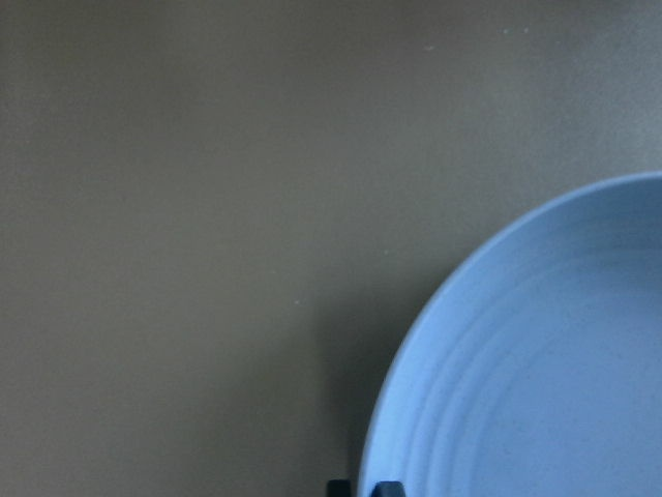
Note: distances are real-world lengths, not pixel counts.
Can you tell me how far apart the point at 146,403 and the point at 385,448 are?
0.079 meters

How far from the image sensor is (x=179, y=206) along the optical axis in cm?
16.7

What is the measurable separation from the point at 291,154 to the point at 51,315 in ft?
0.319

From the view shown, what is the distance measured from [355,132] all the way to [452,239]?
53mm

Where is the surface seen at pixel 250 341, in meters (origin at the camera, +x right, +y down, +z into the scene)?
(-0.027, 0.031, 0.164)

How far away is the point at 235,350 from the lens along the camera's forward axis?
0.534 ft

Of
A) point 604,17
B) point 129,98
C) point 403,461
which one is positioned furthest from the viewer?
point 604,17

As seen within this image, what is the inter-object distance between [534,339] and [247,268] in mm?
101

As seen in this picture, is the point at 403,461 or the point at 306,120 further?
the point at 306,120

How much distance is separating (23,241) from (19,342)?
0.033m

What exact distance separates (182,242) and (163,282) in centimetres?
1.5

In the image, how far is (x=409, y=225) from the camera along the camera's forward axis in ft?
0.567

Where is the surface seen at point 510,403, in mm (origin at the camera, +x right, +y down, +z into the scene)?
(61, 51, 163)

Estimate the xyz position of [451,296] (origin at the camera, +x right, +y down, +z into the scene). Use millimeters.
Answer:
(37, 14, 150)

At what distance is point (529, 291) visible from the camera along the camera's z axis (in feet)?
0.530

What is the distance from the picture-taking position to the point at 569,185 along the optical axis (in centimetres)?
18.0

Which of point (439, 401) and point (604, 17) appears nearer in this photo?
point (439, 401)

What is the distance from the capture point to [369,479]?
5.58 inches

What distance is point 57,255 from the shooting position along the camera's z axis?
162 millimetres

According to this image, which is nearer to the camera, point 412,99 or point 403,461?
point 403,461

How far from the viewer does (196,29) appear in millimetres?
175

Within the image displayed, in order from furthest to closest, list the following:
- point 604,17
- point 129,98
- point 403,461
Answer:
point 604,17 → point 129,98 → point 403,461

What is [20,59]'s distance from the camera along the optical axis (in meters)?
0.169
